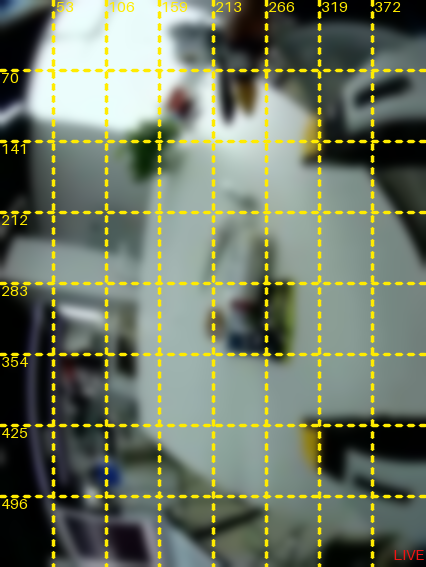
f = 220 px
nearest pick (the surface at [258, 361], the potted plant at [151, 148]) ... The surface at [258, 361].
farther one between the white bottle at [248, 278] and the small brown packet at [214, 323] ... The small brown packet.
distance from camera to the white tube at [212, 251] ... 480 millimeters.
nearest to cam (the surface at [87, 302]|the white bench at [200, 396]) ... The white bench at [200, 396].
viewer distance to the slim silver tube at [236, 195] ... 409 millimeters.
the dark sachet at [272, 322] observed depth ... 309 millimeters.
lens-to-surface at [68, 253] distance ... 2599 millimeters.
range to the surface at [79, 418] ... 3548 millimeters.
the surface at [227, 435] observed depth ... 340 millimeters.
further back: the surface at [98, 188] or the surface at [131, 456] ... The surface at [98, 188].
